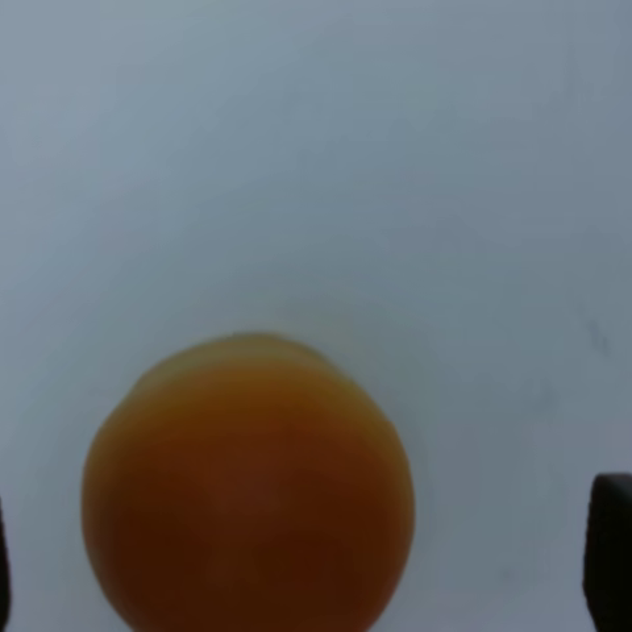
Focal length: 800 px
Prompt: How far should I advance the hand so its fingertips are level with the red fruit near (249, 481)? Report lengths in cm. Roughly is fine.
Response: About 1 centimeter, forward only.

